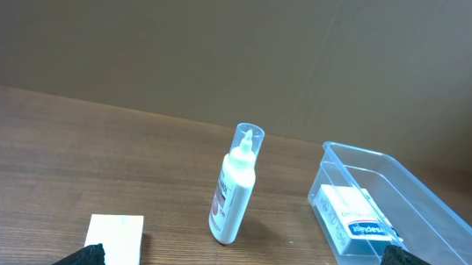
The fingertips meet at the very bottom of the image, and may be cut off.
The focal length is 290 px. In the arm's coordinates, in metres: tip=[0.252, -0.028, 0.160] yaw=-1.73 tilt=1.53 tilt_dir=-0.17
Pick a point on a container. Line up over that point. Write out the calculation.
Container: at (440, 239)
Spot straight below the gripper: below the picture
Offset right in the picture ≈ 0.287 m
Offset up in the picture ≈ 0.194 m
Picture right, in the arm's axes = (cos(yaw), sin(yaw)) = (cos(-1.73), sin(-1.73)) = (-0.159, -0.987)
Picture up, in the arm's axes = (-sin(yaw), cos(yaw)) = (0.987, -0.159)
Move = offset right · picture right + offset up · picture up = 0.287 · (-0.159, -0.987) + 0.194 · (0.987, -0.159) = (0.146, -0.314) m
New position = tip + move = (0.252, -0.028) + (0.146, -0.314) = (0.398, -0.342) m
Length of the move = √(0.146² + (-0.314)²) = 0.346 m
Already lined up (within 0.02 m)? 0.346 ≥ 0.02, so no
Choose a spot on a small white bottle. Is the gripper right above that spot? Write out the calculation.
Small white bottle: at (237, 176)
Spot straight below the gripper: below the picture
Offset right in the picture ≈ 0.015 m
Offset up in the picture ≈ 0.177 m
Picture right, in the arm's axes = (cos(yaw), sin(yaw)) = (cos(-1.73), sin(-1.73)) = (-0.159, -0.987)
Picture up, in the arm's axes = (-sin(yaw), cos(yaw)) = (0.987, -0.159)
Move = offset right · picture right + offset up · picture up = 0.015 · (-0.159, -0.987) + 0.177 · (0.987, -0.159) = (0.172, -0.043) m
New position = tip + move = (0.252, -0.028) + (0.172, -0.043) = (0.424, -0.071) m
Length of the move = √(0.172² + (-0.043)²) = 0.177 m
Lined up (within 0.02 m)? 0.177 ≥ 0.02, so no
